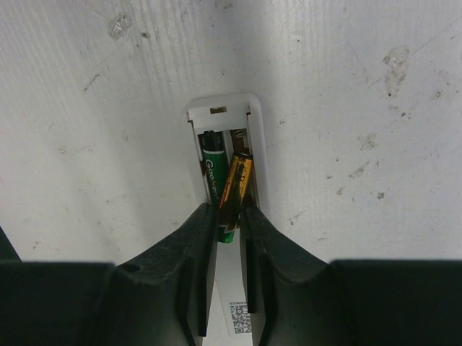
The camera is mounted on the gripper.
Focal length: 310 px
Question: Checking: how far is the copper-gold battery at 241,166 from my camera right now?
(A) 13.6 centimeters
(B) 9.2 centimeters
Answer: A

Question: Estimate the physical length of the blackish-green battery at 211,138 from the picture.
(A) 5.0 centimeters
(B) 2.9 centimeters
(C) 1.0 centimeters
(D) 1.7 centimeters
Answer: B

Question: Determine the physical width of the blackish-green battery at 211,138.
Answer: 1.0 centimeters

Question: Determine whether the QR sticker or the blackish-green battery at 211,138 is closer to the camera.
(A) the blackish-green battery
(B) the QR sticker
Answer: A

